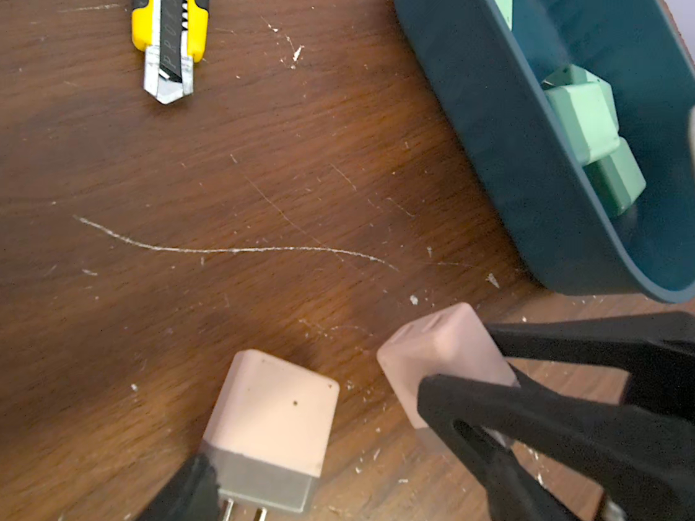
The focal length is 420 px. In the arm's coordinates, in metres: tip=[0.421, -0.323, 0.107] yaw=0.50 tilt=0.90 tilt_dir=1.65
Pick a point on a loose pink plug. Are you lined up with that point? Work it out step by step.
Loose pink plug: pixel (272, 425)
Spot straight below the gripper: (272, 434)
Error right in the picture ≈ 0.000 m
Error up in the picture ≈ 0.002 m
Picture right, in the arm's axes = (cos(yaw), sin(yaw)) = (cos(0.50), sin(0.50)) = (0.878, 0.479)
Picture up, in the arm's axes = (-sin(yaw), cos(yaw)) = (-0.479, 0.878)
Move = error right × picture right + error up × picture up = 0.000 × (0.878, 0.479) + 0.002 × (-0.479, 0.878) = (-0.001, 0.002) m
Goal = tip + move = (0.421, -0.323) + (-0.001, 0.002) = (0.420, -0.321) m
Length of the move = √((-0.001)² + 0.002²) = 0.002 m
Lined up (within 0.02 m)? 0.002 < 0.02, so yes
